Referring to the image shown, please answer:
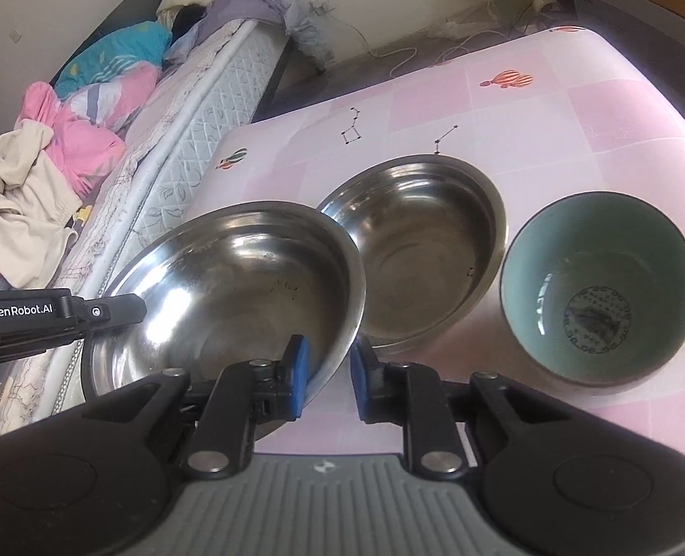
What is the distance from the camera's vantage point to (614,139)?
0.265 metres

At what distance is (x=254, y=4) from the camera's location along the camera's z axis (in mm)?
1172

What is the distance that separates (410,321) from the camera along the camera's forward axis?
282 millimetres

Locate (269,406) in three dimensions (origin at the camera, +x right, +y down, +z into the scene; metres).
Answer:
(-0.018, 0.032, 0.094)

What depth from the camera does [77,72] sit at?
4.141 feet

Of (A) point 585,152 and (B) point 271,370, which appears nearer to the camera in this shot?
(B) point 271,370

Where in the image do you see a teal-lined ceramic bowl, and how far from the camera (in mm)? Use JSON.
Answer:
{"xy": [600, 290], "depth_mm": 211}

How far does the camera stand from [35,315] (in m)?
0.130

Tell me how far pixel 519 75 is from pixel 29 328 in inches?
18.54

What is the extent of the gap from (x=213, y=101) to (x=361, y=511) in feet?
3.738

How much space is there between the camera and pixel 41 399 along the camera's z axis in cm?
48.1

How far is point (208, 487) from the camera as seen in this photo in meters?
0.051

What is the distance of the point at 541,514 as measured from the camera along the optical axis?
43 mm

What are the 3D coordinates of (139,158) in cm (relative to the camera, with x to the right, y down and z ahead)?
(-44.7, -26.1, 76.5)

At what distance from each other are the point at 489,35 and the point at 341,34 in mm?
682

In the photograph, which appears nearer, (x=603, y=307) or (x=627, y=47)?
(x=603, y=307)

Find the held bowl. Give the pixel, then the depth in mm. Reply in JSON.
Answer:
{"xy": [235, 290], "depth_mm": 217}

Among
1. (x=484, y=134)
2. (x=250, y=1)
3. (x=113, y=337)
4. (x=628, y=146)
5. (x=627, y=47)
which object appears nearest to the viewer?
(x=113, y=337)

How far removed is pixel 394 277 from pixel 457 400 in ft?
0.729
